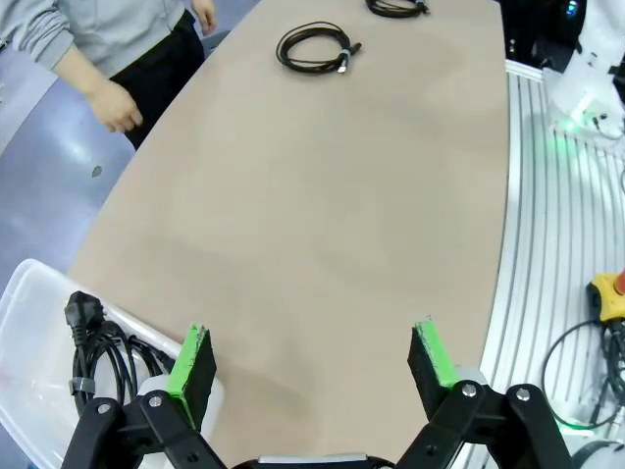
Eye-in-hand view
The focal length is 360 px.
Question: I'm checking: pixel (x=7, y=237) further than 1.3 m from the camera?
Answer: Yes

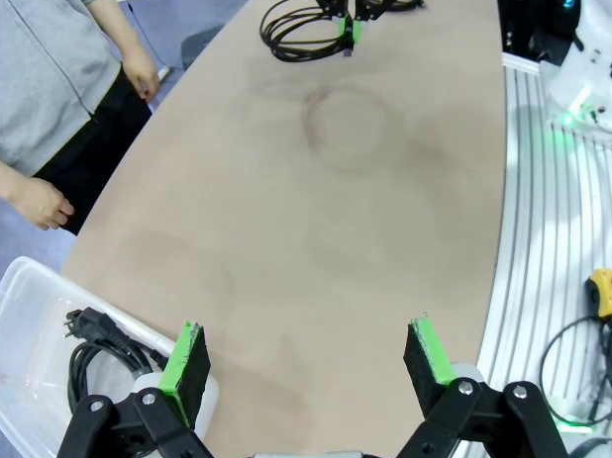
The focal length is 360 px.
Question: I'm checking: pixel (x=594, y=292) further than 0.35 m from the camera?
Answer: Yes

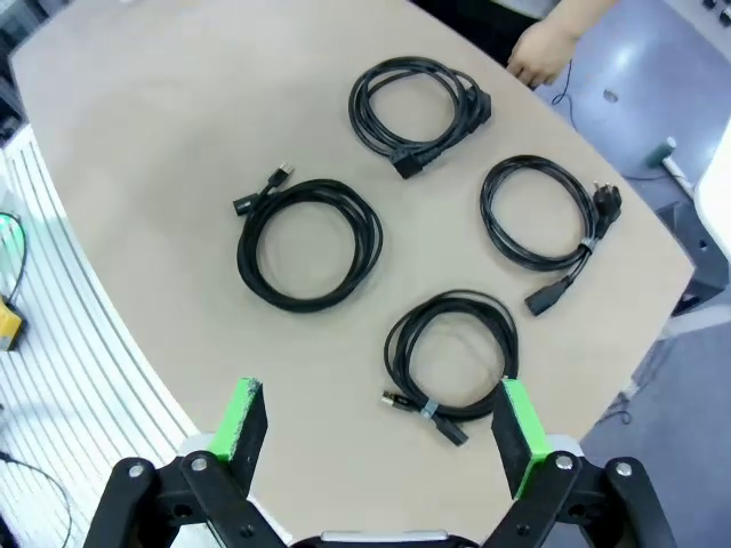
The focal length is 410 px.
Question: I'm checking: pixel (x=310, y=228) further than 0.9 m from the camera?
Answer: No

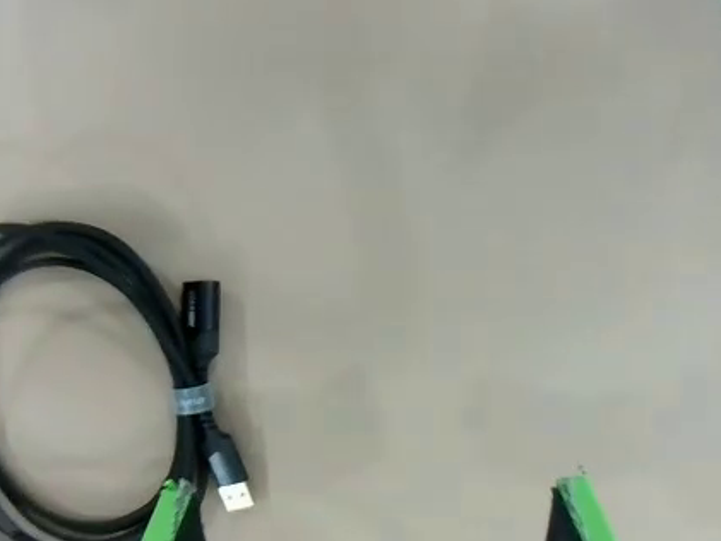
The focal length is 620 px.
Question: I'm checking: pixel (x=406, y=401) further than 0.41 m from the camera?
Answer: No

